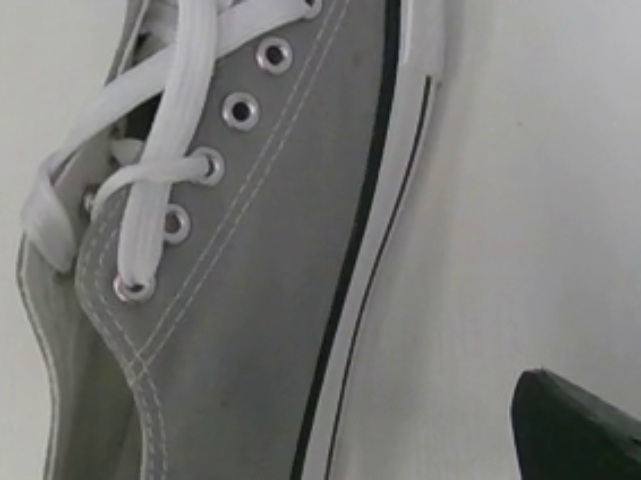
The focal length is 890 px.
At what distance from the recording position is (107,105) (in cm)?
19.6

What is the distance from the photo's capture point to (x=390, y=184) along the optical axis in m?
0.233

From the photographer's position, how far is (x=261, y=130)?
8.36 inches

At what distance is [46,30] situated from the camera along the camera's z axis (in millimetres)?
308

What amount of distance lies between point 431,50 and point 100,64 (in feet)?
0.389

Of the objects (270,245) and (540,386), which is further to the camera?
(270,245)

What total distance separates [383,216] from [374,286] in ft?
0.081

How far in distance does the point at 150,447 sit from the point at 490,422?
0.090 meters

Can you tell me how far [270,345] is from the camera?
0.211m

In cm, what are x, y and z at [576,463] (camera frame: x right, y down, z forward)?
(3.4, 2.9, 11.8)

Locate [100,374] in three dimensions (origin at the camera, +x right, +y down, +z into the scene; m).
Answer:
(-0.051, 0.032, 0.204)

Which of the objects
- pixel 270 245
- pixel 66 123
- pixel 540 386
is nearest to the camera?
pixel 540 386

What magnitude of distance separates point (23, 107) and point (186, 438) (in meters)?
0.160

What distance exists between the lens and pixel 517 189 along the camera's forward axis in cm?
23.9

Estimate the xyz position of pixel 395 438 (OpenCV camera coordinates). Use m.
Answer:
(0.020, 0.054, 0.241)

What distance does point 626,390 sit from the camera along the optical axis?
22.1 centimetres

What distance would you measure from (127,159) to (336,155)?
0.051 metres

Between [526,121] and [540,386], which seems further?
[526,121]

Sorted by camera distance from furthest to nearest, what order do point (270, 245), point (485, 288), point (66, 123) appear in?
point (66, 123)
point (485, 288)
point (270, 245)

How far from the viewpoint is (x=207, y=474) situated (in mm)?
200

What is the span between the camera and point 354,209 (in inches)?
8.82

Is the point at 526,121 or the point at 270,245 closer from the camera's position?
the point at 270,245

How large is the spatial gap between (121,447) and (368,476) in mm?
72
